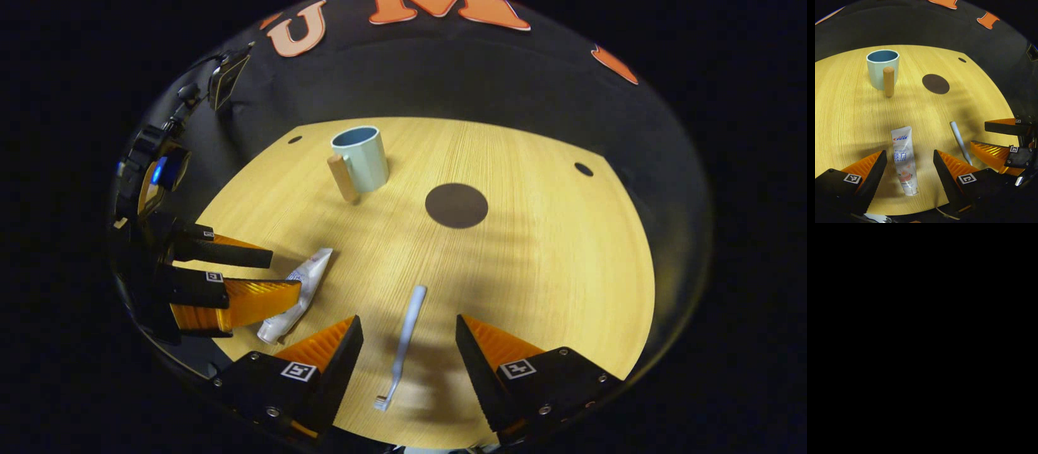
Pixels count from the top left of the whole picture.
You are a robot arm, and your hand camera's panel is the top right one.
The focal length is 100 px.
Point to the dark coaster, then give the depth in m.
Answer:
(936, 84), 0.319 m

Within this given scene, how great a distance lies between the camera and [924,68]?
34.8 centimetres

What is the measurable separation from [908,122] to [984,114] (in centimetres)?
29.3

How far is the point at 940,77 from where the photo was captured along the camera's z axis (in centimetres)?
34.6

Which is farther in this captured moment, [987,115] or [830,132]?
[987,115]

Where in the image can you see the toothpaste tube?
(904, 159)

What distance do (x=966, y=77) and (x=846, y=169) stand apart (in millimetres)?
514

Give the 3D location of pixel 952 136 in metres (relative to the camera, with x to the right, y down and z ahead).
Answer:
(0.070, 0.073, 0.245)

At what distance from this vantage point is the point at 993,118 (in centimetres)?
34.5

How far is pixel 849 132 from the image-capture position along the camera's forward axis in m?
0.170

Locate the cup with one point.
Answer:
(880, 67)

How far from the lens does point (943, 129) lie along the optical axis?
0.808ft

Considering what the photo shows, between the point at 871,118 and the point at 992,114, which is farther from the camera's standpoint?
the point at 992,114

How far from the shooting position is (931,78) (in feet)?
1.075

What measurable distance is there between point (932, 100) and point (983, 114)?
215 millimetres

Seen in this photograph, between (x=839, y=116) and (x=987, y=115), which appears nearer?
(x=839, y=116)

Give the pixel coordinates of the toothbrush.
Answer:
(960,142)

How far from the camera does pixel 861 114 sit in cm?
20.1

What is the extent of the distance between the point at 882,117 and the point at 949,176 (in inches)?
7.86

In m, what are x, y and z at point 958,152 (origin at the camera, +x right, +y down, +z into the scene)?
(0.091, 0.122, 0.231)

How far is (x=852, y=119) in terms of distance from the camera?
18.8 cm
